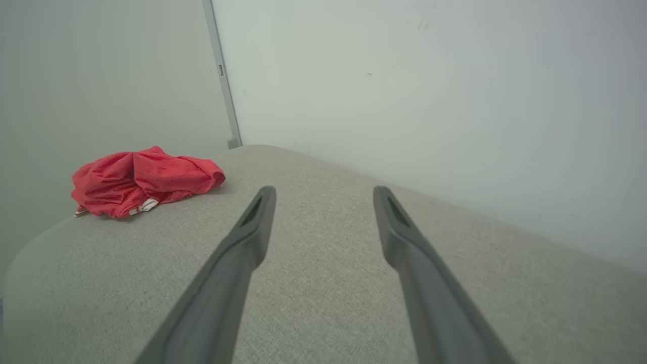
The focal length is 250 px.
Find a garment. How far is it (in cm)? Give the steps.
Position in the image: (131, 177)
Edges: (137, 152), (153, 206)
Size in the image = sqrt((153 - 137)^2 + (206 - 152)^2) = 56 px
True size: about 8.8 cm
Depth = focal length * true size / size in the image = 250 * 8.8 / 56 = 39.3 cm
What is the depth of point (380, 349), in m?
0.200
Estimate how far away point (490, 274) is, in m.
0.260
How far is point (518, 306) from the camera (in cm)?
22.6
